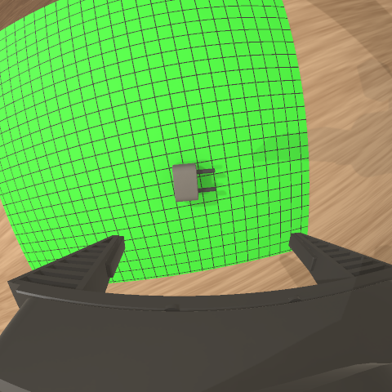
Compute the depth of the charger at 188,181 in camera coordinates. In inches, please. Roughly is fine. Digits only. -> 9
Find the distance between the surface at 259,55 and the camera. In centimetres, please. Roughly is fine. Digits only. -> 20
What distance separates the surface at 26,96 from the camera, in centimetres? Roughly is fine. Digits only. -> 19
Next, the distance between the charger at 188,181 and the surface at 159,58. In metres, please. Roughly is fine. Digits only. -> 0.12
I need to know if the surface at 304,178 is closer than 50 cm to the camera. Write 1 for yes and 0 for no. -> 1
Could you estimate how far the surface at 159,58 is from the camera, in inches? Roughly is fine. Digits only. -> 8
